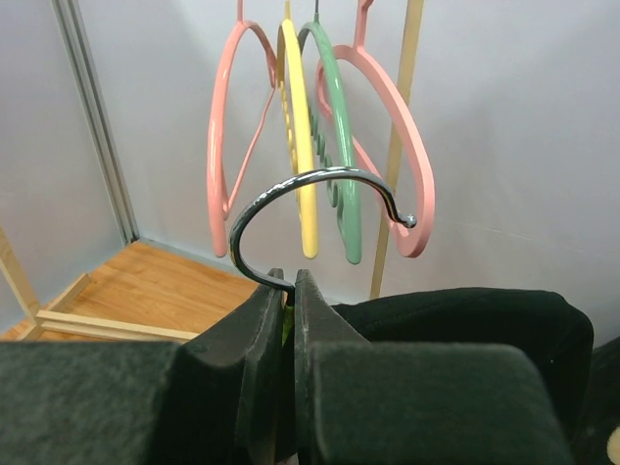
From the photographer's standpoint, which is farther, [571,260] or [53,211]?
[53,211]

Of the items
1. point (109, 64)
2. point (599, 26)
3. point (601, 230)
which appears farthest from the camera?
point (109, 64)

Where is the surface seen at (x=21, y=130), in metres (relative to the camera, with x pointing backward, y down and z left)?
(-0.679, -0.185, 0.525)

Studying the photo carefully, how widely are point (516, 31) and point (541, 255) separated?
1.049 feet

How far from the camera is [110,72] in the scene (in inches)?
29.20

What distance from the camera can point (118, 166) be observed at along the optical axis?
86.4 centimetres

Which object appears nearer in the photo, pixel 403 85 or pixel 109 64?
pixel 403 85

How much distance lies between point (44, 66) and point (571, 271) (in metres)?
0.962

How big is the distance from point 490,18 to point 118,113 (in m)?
0.705

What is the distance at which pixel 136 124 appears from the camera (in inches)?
30.82

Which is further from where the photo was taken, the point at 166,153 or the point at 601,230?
the point at 166,153

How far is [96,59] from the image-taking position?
73.8 centimetres

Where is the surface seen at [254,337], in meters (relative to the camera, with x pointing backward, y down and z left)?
(-0.083, 0.023, 0.012)

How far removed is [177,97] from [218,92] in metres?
0.472

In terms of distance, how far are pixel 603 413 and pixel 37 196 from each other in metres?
0.946

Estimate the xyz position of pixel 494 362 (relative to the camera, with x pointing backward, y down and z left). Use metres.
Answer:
(-0.033, 0.011, -0.016)

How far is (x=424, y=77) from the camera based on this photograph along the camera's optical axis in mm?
523

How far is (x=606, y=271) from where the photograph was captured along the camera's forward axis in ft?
1.808

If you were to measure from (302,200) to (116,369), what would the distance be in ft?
0.776

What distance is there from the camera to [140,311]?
0.742m

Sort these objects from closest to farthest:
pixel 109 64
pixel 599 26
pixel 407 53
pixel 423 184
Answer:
pixel 423 184 < pixel 407 53 < pixel 599 26 < pixel 109 64

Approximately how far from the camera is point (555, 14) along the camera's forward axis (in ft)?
1.424

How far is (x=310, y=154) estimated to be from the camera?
271mm
